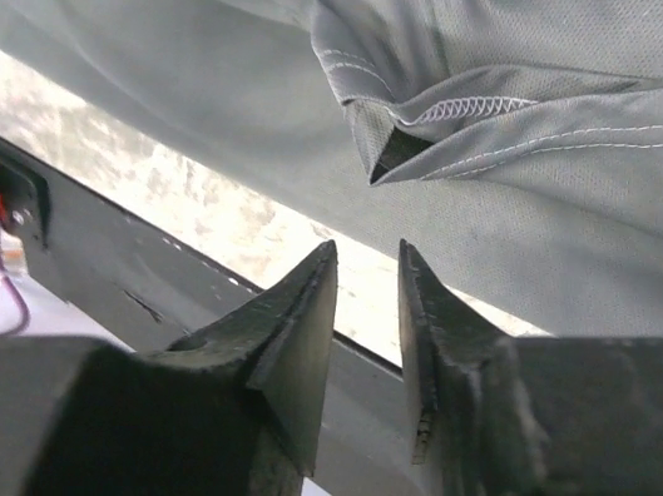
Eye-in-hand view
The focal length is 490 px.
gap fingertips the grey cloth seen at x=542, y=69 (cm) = 9.0
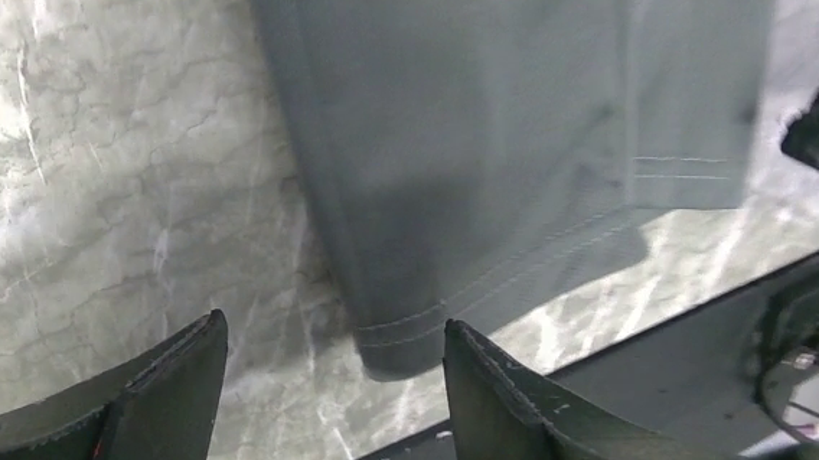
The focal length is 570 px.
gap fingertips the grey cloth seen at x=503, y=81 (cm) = 8.9
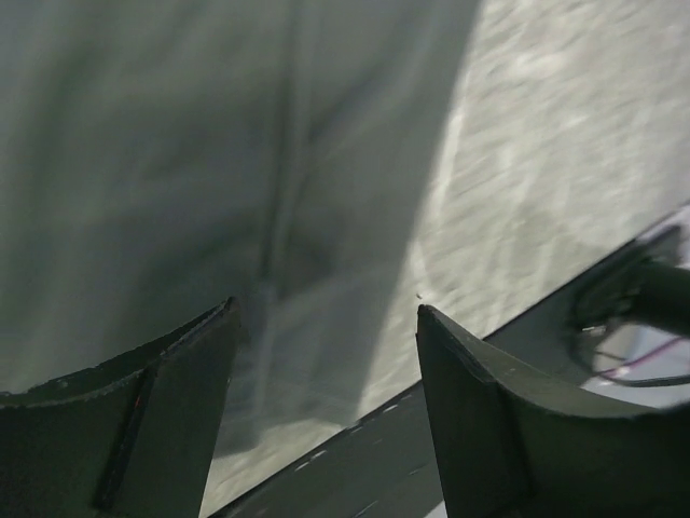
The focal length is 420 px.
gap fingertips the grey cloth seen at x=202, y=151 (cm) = 7.7
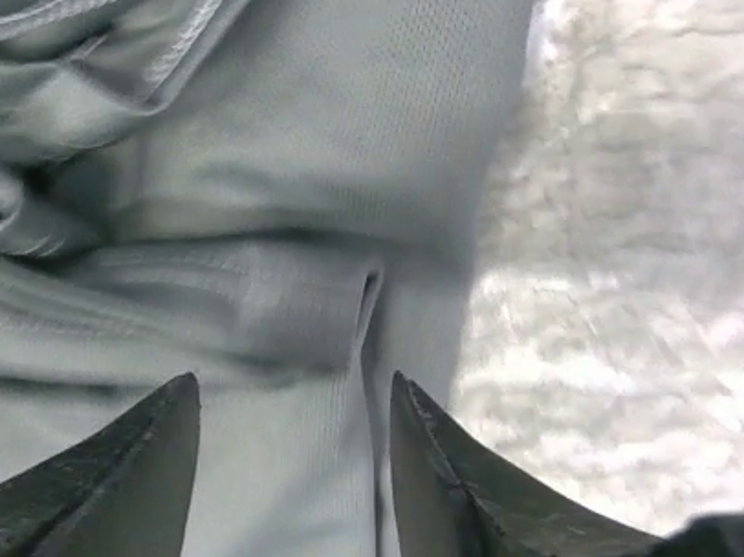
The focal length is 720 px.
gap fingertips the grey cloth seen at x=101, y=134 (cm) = 7.3
